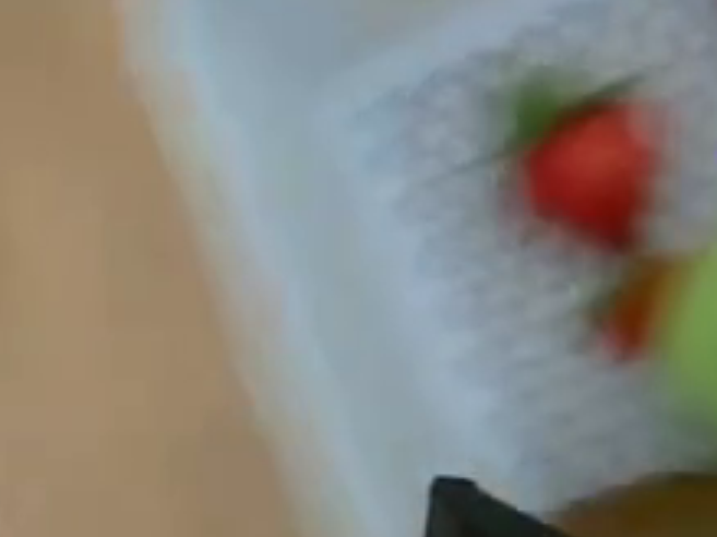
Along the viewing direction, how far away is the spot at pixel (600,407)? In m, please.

~0.264 meters

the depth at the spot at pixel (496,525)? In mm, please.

~96 millimeters

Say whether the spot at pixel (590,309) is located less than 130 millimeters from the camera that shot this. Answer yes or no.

No

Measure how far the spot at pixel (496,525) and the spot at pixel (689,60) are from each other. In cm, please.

~19.2 centimeters

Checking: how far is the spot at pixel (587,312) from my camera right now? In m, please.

~0.267 meters

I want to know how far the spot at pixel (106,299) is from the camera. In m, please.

~0.305 meters

